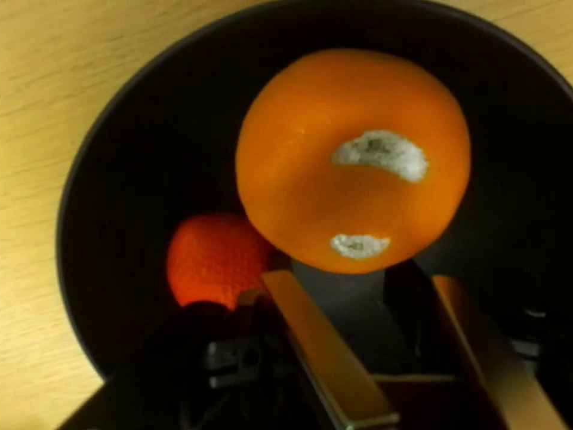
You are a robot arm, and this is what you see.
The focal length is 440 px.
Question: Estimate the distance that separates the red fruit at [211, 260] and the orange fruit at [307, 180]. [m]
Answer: About 0.058 metres apart.

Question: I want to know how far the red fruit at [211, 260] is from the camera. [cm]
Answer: Close to 16.3 centimetres.

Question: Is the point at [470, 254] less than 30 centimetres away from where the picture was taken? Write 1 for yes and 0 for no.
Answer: 1

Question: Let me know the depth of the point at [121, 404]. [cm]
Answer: Depth: 8.0 centimetres.

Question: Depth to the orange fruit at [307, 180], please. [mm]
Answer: Somewhere near 125 millimetres.

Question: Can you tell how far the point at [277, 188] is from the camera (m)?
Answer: About 0.127 metres from the camera.

